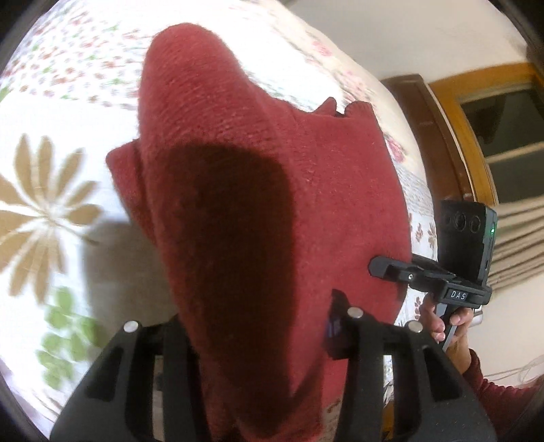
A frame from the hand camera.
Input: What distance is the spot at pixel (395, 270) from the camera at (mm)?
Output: 153
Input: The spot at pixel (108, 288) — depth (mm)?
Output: 116
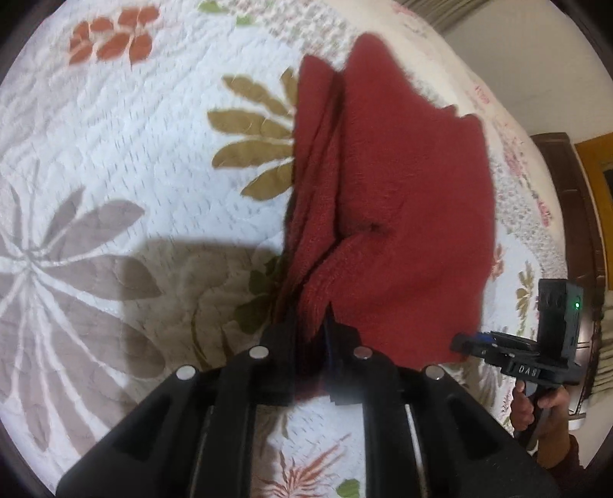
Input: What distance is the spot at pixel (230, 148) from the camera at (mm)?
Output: 135
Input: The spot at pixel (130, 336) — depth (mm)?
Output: 91
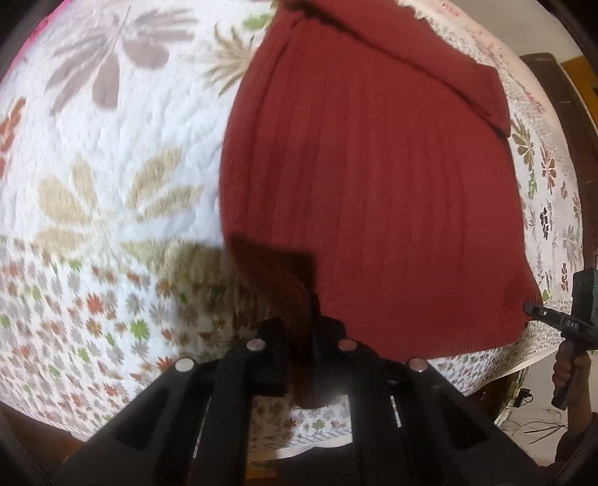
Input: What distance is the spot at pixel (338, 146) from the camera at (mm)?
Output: 179
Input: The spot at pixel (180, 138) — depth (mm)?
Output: 137
